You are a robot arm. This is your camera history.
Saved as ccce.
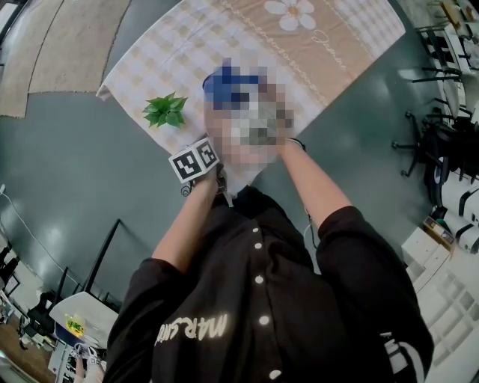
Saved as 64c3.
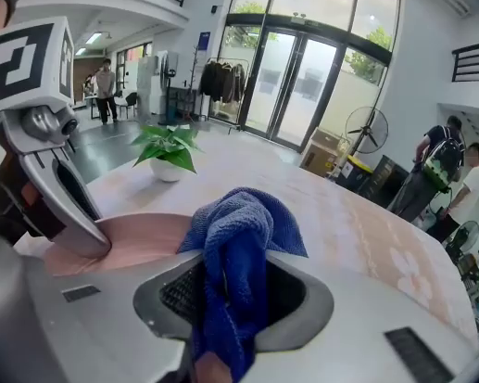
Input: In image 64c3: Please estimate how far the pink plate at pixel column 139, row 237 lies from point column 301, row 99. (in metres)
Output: Best guess: 3.27 m.
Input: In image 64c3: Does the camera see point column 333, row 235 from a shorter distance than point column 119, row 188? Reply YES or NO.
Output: NO
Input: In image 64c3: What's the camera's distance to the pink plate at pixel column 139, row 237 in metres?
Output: Estimated at 0.12 m.
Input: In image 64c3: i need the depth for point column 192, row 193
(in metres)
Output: About 0.21 m.
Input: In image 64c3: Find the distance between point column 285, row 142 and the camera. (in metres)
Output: About 2.97 m from the camera.
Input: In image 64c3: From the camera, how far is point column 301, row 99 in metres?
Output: Around 2.40 m.
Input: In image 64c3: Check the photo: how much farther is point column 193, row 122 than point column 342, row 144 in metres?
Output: By about 0.54 m.
